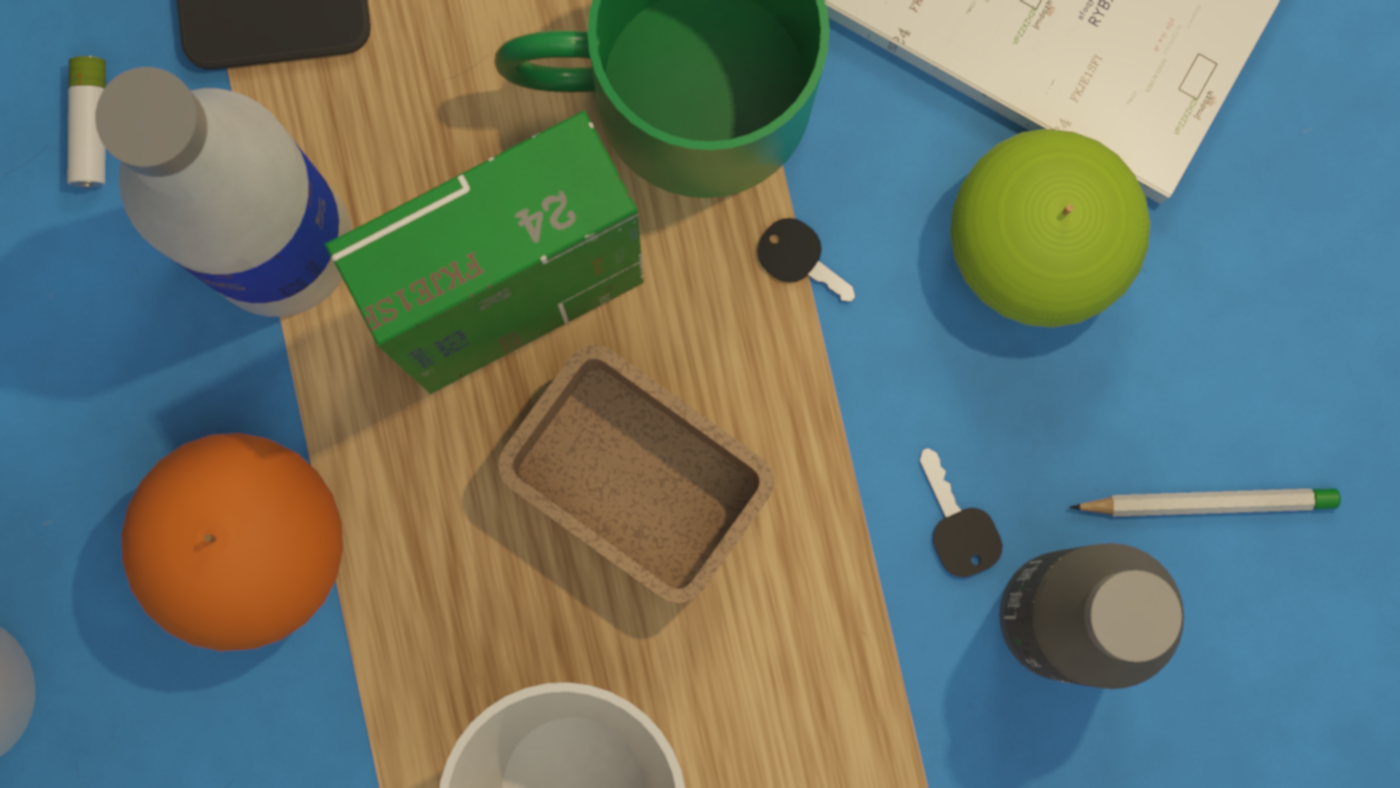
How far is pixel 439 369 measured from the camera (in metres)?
0.858

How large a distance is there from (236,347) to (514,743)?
191mm

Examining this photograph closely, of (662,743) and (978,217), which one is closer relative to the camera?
(662,743)

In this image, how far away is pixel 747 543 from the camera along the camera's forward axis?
2.968 feet

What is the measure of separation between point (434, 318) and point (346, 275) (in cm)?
3.1

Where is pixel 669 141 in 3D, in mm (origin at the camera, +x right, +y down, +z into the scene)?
(-11, -90, 822)

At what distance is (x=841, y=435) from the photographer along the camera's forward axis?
909 mm

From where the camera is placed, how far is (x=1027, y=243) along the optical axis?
851 millimetres

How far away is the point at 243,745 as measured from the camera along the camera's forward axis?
0.896 m

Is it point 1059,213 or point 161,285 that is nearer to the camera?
point 1059,213

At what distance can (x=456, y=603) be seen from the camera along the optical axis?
90.1 cm

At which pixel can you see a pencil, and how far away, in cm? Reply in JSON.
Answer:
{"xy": [1215, 502], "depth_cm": 90.2}

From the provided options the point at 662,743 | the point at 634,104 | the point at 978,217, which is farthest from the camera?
the point at 634,104

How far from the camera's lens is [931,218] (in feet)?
3.015

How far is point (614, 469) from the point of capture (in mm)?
904

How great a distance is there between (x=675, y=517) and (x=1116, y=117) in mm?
234

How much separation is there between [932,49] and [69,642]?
410mm

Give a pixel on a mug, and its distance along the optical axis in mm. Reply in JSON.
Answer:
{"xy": [689, 84], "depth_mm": 918}

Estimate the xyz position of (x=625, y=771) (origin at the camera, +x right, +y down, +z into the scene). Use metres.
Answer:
(-0.029, 0.146, 0.892)
